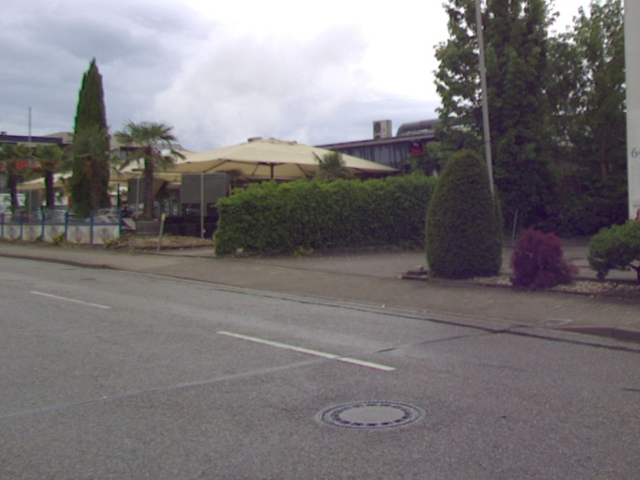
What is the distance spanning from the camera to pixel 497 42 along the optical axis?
1015 inches

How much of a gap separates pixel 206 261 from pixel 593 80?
2200 centimetres

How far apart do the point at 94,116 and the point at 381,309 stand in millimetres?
21126

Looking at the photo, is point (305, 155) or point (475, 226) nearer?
point (475, 226)

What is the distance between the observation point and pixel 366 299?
13.2m

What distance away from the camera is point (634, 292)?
37.9 ft

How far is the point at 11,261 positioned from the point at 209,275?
9.55 m

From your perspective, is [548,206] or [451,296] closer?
[451,296]

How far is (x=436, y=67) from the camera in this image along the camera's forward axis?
2819 centimetres

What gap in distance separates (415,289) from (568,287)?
2.91 metres

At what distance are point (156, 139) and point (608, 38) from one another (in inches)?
714

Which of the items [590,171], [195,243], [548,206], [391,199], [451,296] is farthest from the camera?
[590,171]

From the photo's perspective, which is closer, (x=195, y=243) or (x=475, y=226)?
(x=475, y=226)

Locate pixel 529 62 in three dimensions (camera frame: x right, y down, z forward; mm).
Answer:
(7304, -5980, 25371)

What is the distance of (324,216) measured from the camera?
21288 millimetres

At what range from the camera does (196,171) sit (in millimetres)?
31069

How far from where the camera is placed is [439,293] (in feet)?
43.4

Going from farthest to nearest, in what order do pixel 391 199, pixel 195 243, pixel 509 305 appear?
pixel 195 243, pixel 391 199, pixel 509 305

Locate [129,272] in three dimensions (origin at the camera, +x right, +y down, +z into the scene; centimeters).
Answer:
(-448, 73, 1932)

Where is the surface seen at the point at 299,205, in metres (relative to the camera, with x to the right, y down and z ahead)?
(-0.48, -0.92, 20.76)

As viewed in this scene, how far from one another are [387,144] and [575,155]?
9525mm

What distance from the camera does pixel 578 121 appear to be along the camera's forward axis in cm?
3364

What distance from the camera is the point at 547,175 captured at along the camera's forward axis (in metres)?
27.7
